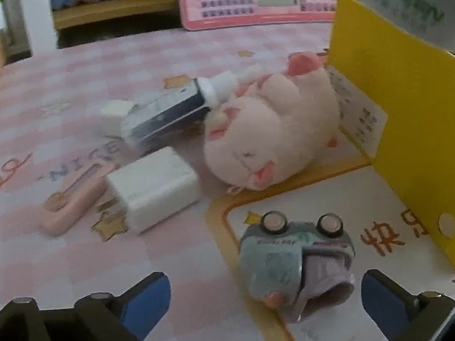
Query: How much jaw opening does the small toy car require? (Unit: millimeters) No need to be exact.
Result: Roughly 58 mm
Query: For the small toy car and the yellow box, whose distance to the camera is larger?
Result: The yellow box
